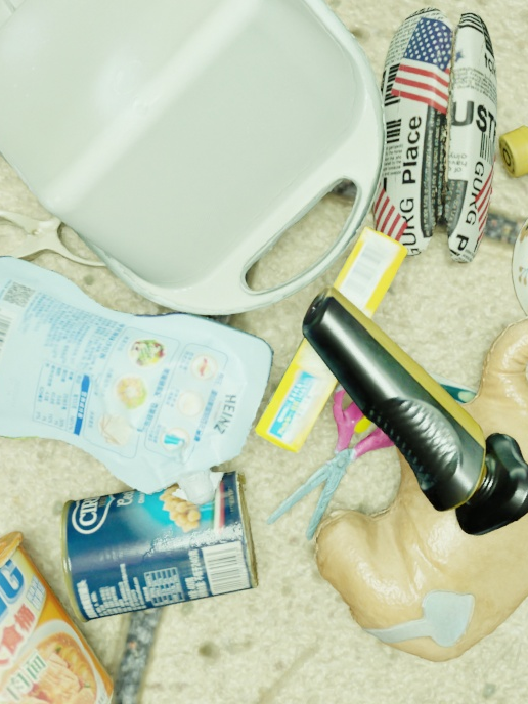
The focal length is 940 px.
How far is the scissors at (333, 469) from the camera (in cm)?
61.1
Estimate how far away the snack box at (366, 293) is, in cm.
59.0
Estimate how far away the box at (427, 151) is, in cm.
61.7
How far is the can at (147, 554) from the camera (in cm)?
58.6
